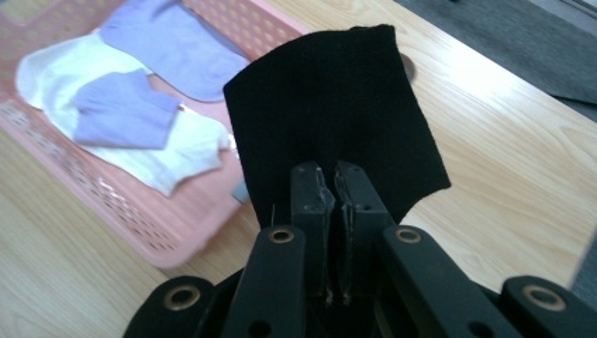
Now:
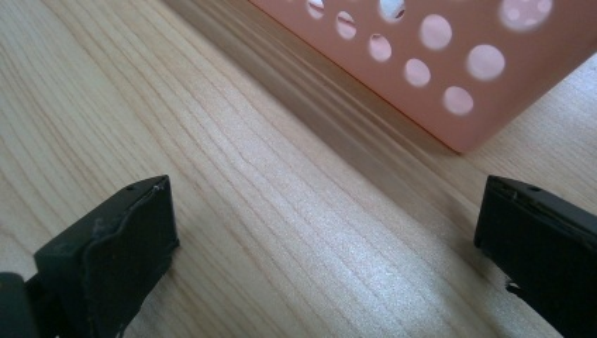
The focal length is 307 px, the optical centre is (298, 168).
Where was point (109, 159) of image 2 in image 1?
[54, 277]
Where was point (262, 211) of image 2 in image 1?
[119, 290]
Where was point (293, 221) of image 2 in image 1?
[131, 293]
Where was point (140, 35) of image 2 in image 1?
[57, 208]
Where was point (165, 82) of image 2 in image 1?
[73, 234]
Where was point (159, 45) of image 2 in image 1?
[68, 213]
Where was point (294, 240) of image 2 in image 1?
[131, 300]
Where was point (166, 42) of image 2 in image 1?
[71, 211]
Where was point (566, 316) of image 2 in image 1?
on the gripper
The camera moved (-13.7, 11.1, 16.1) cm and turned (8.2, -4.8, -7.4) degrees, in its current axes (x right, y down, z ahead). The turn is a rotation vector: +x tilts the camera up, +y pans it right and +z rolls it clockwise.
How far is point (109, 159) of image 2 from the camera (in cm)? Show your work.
Same point in image 1: (54, 277)
Lens distortion: small
With the camera's turn undone = (54, 277) rotated by (-8.2, 4.8, 7.4) degrees = (68, 289)
Shift in y = 289 − 159 = 130 px
Pixels from centre = 289 − 168 = 121 px
Depth = (focal length × move down − pixels from centre × move ahead) / shift = (307 × 11.1 − 121 × 16.1) / 130 = (3407.7 − 1948.1) / 130 = 1459.6 / 130 = 11.2 cm
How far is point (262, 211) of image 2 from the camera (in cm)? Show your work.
Same point in image 1: (119, 290)
Lens distortion: small
With the camera's turn undone = (119, 290) rotated by (-8.2, 4.8, 7.4) degrees = (125, 313)
Shift in x = 125 − 262 = -137 px
Pixels from centre = 125 − 298 = -173 px
Depth = (focal length × move right − pixels from centre × move ahead) / shift = (307 × (-13.7) − (-173) × 16.1) / (-137) = (-4205.9 − (-2785.3)) / (-137) = -1420.6 / (-137) = 10.4 cm
